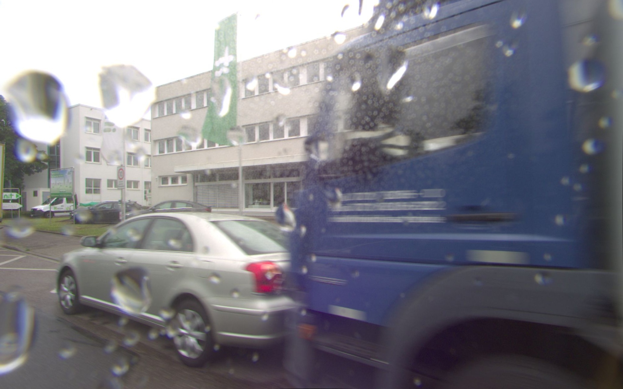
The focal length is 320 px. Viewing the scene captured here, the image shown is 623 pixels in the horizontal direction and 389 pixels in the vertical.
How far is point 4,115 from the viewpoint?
112 ft

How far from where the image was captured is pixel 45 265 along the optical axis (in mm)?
8264

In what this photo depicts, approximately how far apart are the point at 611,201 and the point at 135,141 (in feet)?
167

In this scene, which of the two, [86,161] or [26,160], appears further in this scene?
[86,161]

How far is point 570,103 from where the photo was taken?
1332 mm

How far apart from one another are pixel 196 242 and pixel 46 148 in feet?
164

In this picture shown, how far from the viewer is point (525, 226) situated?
4.41 feet

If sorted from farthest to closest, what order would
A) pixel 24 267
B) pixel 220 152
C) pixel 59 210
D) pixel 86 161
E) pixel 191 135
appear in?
pixel 86 161
pixel 59 210
pixel 191 135
pixel 220 152
pixel 24 267

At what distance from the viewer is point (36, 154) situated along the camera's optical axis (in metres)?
37.1

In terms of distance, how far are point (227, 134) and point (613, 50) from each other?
9353 millimetres

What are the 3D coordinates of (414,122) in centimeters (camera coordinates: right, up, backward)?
(115, 84, -355)

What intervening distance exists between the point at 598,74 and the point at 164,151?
119 ft

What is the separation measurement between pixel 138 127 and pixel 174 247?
4853 centimetres

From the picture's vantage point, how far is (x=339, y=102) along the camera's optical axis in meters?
2.05

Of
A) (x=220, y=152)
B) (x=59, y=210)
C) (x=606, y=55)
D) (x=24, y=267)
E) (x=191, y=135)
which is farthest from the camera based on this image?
(x=59, y=210)

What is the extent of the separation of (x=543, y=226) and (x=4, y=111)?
48664 millimetres

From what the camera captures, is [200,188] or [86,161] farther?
[86,161]

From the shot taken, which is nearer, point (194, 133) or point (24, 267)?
point (24, 267)

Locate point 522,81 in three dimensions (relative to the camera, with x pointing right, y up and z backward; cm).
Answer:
(95, 52, -144)

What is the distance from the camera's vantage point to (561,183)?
1287 millimetres

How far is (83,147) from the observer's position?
39129 mm

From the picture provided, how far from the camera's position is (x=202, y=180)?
3012 centimetres

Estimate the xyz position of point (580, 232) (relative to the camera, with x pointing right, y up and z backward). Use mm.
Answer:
(1053, -120, -1250)
